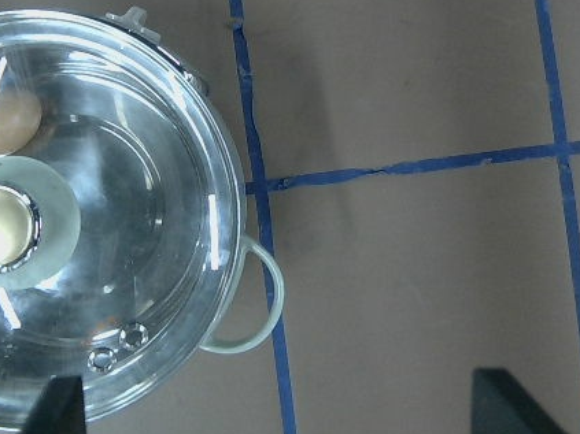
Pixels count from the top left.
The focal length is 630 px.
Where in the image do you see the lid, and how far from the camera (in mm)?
x=128, y=182, 446 millimetres
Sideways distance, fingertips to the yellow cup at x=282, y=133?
I'd need a view that shows the yellow cup, and this one doesn't.
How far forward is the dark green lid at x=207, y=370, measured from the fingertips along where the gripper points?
I don't see any dark green lid in this image.
